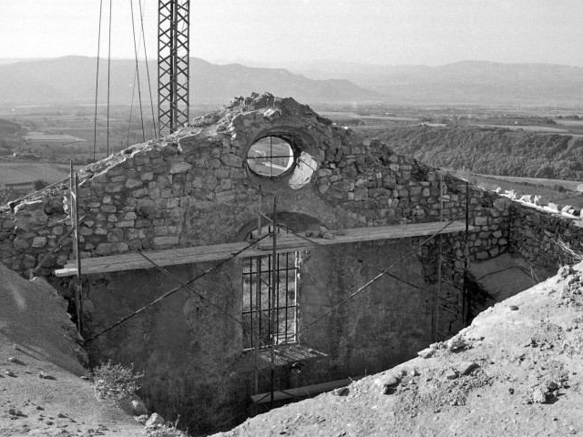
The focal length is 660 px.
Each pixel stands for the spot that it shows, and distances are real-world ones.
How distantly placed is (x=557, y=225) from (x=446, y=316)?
235 cm

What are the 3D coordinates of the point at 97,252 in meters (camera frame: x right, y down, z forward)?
(-2.62, 0.46, 8.99)

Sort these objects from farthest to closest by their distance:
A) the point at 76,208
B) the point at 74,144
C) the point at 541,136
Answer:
the point at 74,144 > the point at 541,136 > the point at 76,208

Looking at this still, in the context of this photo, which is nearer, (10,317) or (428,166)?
(10,317)

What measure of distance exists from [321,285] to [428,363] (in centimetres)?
449

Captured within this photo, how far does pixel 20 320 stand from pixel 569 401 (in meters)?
5.53

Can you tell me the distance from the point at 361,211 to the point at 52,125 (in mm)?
76629

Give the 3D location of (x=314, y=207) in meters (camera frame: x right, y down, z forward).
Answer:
(0.35, -0.17, 10.14)

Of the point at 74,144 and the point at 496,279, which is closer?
the point at 496,279

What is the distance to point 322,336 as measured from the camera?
10.6m

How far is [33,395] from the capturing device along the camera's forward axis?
572 centimetres

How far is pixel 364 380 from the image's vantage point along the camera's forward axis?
6086 mm

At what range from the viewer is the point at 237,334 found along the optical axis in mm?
9947

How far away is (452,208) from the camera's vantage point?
36.2 feet

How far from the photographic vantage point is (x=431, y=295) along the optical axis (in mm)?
11113

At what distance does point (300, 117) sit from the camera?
32.1 ft

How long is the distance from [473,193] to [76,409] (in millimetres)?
7612

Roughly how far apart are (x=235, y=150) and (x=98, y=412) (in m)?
4.68

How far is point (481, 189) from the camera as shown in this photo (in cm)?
1131

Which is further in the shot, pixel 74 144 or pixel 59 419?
pixel 74 144

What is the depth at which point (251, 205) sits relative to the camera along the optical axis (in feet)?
31.9

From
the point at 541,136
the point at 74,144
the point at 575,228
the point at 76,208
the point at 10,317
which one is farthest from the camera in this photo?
the point at 74,144

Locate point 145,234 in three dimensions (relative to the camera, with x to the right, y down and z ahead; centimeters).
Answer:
(-202, 22, 922)
